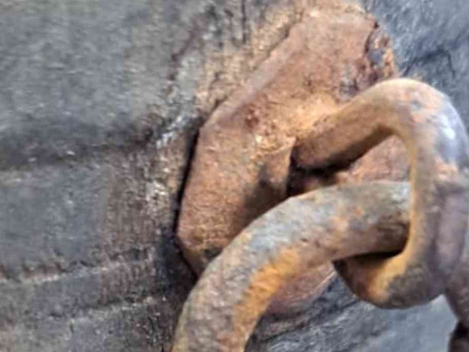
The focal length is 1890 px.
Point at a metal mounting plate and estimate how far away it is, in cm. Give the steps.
Pixel: (274, 130)
Edge pixels: (195, 270), (365, 14)
Size in pixels = sqrt((365 - 195)^2 + (270 - 14)^2) = 307 px
True size ≈ 6.5 cm
Depth = focal length * true size / size in pixels = 1890 * 6.5 / 307 = 40.0 cm
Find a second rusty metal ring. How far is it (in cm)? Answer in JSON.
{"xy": [253, 295], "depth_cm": 38.3}
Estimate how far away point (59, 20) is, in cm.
38.0
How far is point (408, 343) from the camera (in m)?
0.48
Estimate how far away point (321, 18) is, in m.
0.40
